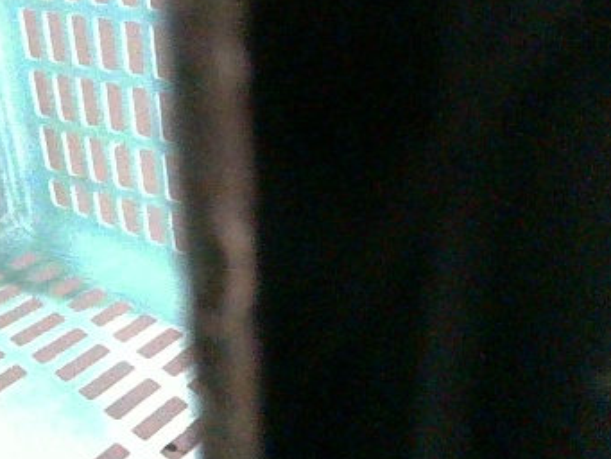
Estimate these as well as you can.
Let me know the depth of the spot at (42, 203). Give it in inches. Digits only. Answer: 12.8
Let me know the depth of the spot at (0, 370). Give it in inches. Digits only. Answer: 10.6
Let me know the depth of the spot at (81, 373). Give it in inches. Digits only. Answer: 10.6
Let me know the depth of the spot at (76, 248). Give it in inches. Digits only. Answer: 12.8
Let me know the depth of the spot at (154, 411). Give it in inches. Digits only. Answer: 10.1
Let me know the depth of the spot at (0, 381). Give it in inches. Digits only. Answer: 10.4
